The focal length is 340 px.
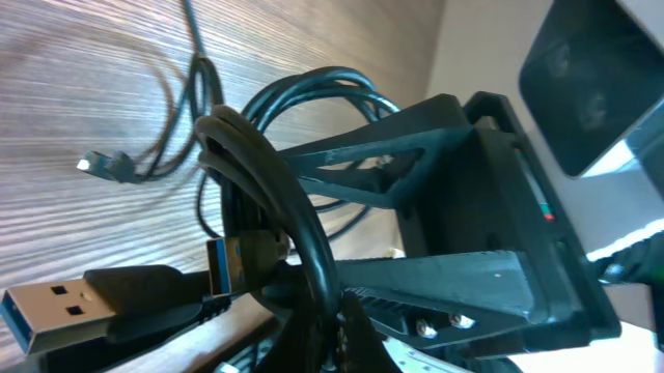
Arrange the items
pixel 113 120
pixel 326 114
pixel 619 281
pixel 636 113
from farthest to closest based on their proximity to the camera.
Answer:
pixel 326 114, pixel 113 120, pixel 619 281, pixel 636 113

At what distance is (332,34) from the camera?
17.89 inches

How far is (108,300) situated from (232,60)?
282 mm

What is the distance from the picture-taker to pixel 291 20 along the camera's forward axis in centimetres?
37.9

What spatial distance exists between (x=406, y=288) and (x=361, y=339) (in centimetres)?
3.4

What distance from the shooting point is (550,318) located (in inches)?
3.77

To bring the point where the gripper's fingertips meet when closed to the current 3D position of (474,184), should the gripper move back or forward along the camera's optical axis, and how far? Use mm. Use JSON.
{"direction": "forward", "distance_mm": 31}

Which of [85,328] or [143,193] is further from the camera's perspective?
[143,193]

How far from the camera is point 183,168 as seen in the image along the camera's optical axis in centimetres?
30.5

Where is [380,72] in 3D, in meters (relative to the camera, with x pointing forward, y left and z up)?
(0.612, -0.087, 0.211)

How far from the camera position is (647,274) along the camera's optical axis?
14.7 cm

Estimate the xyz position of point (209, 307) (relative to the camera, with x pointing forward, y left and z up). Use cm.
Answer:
(10.9, 4.0, -3.9)

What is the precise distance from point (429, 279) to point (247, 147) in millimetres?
63

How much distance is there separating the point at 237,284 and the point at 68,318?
1.69 inches

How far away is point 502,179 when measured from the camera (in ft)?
0.38

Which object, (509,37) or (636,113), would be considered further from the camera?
(509,37)

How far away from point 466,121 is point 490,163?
18 millimetres

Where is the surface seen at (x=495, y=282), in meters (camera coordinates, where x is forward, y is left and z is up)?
(0.097, -0.047, -0.028)

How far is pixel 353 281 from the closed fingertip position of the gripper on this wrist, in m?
0.01

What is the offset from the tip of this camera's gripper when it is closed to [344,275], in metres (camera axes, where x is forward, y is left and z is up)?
(0.003, -0.005, 0.008)

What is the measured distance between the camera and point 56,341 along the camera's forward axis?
0.244ft

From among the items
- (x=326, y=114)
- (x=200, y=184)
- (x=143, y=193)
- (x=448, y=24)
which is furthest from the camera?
(x=448, y=24)

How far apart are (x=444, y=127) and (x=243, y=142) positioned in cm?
7.5

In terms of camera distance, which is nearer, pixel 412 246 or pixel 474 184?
pixel 474 184

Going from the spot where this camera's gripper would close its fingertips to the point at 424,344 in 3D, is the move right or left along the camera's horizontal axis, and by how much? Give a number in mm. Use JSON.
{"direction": "right", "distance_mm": 35}

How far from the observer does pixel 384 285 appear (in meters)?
0.10

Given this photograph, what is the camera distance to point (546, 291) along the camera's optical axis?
0.319 feet
